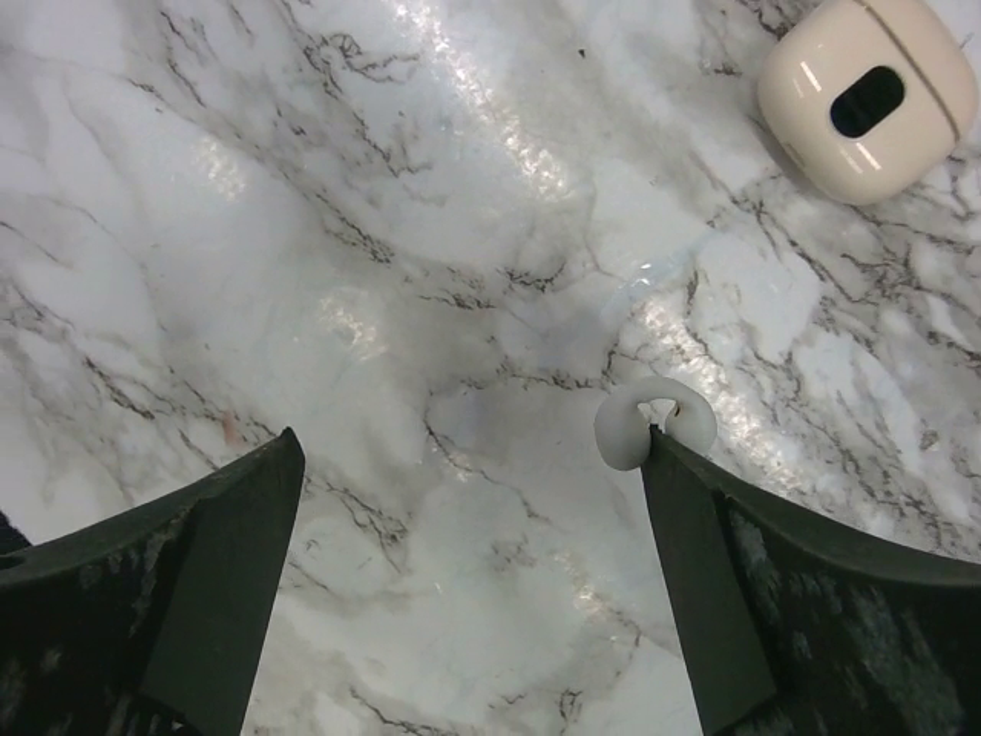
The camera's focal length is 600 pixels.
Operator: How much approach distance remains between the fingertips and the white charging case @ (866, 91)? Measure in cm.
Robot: 7.2 cm
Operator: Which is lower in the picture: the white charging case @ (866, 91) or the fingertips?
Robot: The fingertips
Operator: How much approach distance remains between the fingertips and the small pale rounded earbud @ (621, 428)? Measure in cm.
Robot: 0.7 cm
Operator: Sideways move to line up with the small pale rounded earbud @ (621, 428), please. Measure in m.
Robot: Right 0.038 m
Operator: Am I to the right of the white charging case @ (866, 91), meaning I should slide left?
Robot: Nope
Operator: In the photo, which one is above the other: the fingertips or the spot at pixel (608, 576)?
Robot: The fingertips
